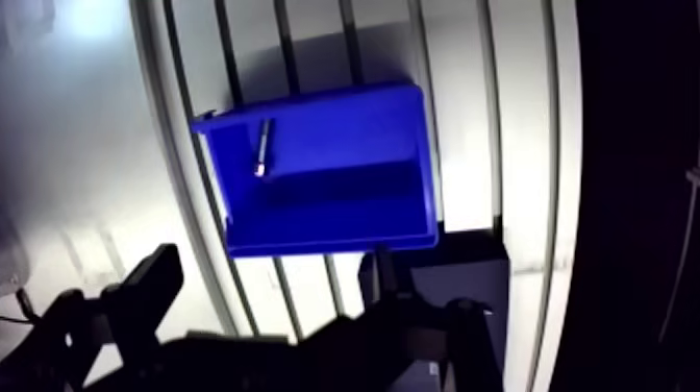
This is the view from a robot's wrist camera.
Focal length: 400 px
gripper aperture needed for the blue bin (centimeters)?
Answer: 10.4
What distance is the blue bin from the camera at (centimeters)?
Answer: 31.4
